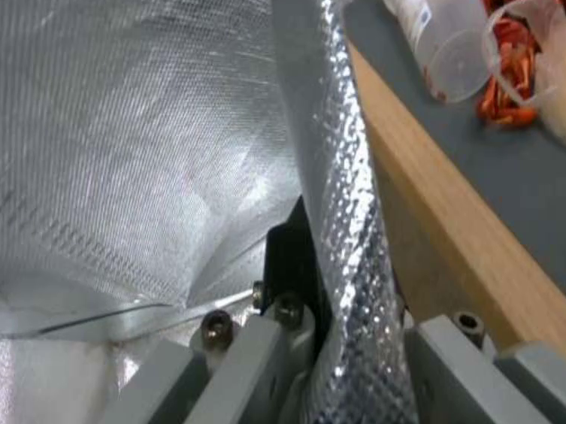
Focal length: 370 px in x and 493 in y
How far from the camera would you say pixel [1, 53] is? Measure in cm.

11.9cm.

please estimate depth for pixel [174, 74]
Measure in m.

0.144m.

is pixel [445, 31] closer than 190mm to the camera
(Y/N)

N.

